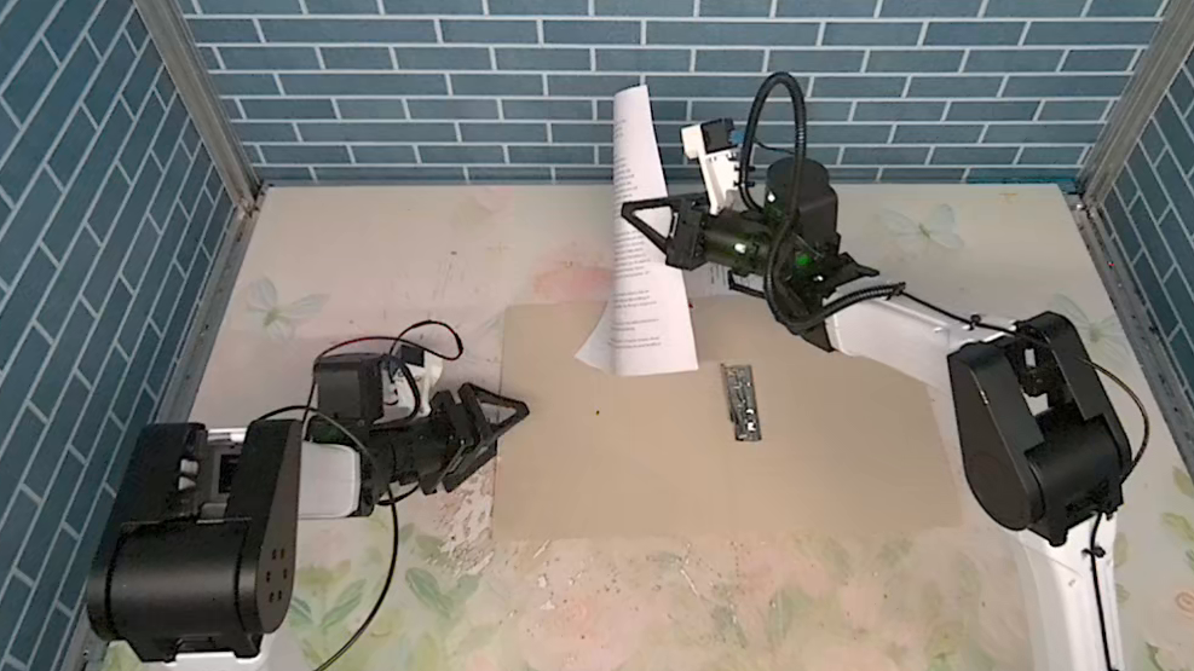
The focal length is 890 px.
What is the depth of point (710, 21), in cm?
107.4
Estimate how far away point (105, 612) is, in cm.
48.2
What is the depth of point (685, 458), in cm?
95.4
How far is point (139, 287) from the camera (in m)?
1.019
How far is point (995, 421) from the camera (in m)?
0.585
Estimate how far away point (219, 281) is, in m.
1.197
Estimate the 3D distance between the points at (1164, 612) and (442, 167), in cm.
101.0
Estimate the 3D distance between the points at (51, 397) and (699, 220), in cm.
65.0
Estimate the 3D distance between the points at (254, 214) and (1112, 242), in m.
1.199
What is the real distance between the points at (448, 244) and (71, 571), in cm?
54.5
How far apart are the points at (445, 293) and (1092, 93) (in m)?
0.877
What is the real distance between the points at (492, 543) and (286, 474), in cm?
41.3
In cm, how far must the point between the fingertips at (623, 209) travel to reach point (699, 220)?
11.2
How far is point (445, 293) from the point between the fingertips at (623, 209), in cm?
30.9
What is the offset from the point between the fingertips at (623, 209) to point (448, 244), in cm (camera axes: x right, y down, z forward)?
-23.7, 3.1, 25.1
